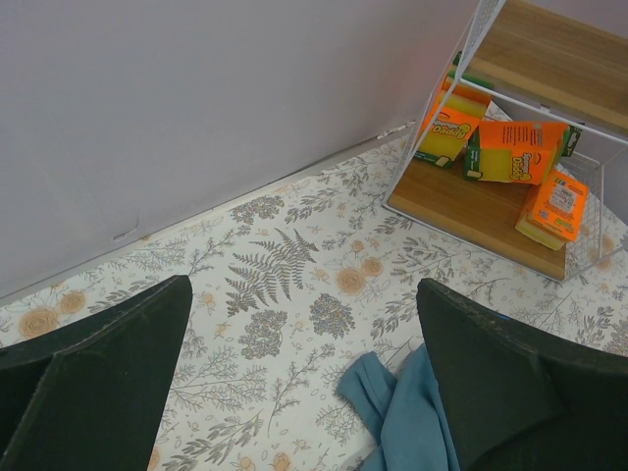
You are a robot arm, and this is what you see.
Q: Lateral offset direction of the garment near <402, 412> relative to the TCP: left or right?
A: Right.
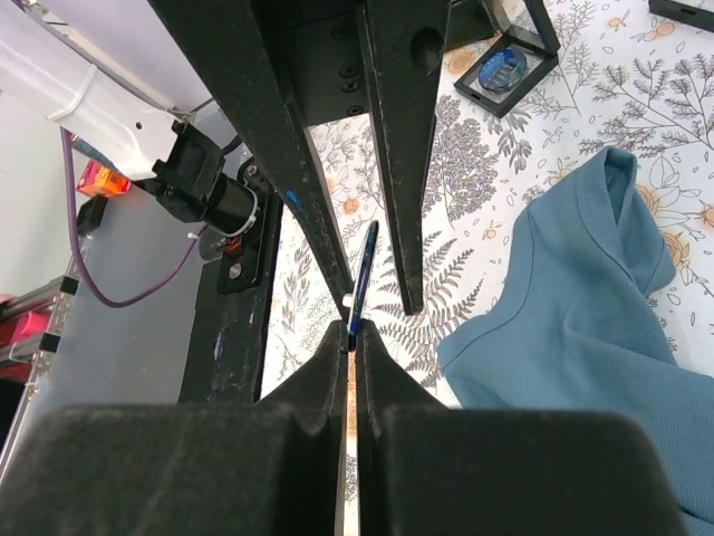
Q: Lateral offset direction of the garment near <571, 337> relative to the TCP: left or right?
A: Right.
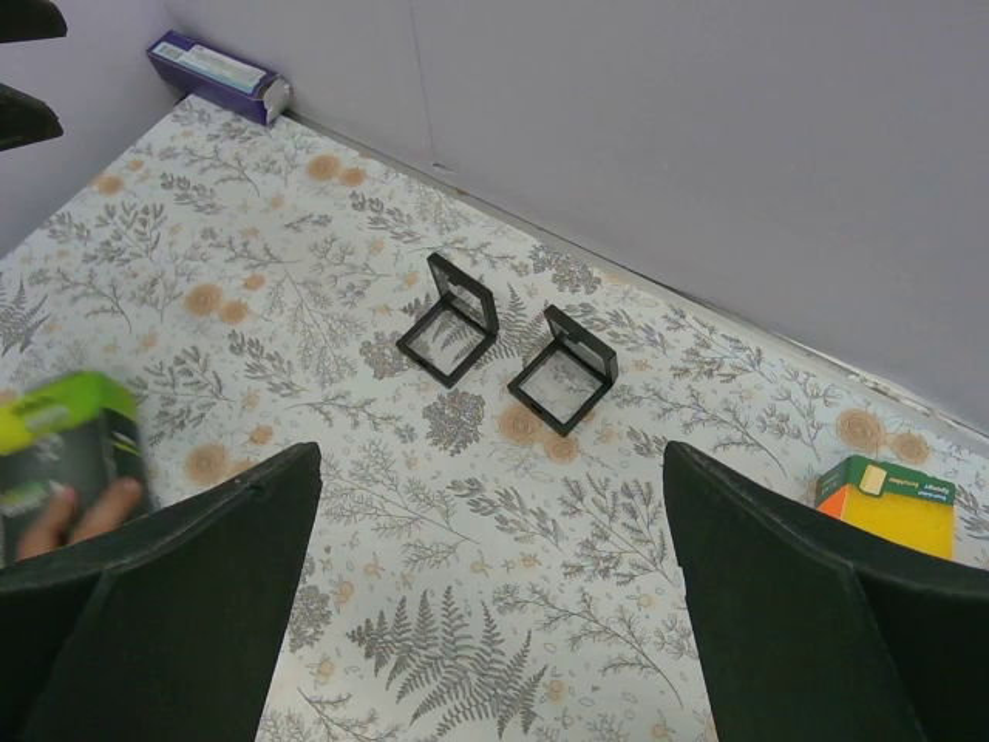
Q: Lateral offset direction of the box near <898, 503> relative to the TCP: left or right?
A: Right.
